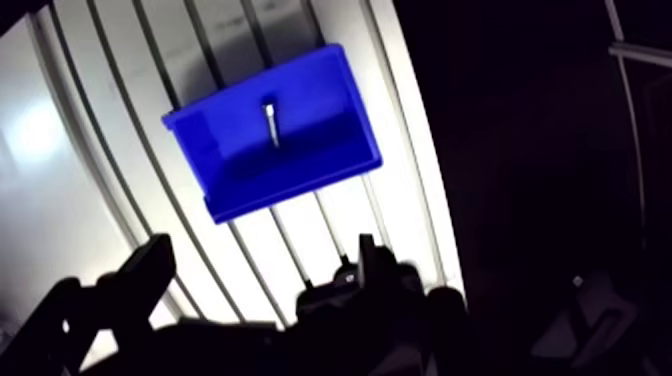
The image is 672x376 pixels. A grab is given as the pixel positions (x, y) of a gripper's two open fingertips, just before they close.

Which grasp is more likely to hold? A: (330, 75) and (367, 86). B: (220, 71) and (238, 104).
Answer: B

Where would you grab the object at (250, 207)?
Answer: [[240, 58], [262, 99]]

